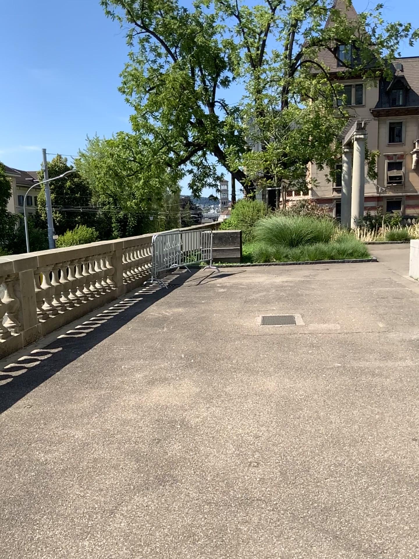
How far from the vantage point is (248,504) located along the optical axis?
234cm

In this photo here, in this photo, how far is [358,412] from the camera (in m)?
3.26

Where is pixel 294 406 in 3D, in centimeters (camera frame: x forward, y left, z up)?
(342, -63, -98)

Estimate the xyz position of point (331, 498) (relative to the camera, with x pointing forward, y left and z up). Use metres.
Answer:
(2.35, -0.62, -1.13)

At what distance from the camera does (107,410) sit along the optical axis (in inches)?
140

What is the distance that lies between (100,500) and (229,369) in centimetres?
200

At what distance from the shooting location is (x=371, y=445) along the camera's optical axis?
2826 millimetres

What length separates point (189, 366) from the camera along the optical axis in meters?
4.42

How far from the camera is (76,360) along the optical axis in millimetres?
4820

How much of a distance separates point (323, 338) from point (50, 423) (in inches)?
110

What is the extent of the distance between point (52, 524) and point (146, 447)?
2.60ft

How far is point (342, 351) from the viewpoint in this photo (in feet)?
14.5

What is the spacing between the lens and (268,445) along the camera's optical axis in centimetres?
290

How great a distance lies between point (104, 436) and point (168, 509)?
0.96 metres

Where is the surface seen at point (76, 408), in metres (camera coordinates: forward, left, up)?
(3.62, 1.03, -1.05)

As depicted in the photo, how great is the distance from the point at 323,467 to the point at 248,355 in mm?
1973

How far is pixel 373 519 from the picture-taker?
2.18 metres
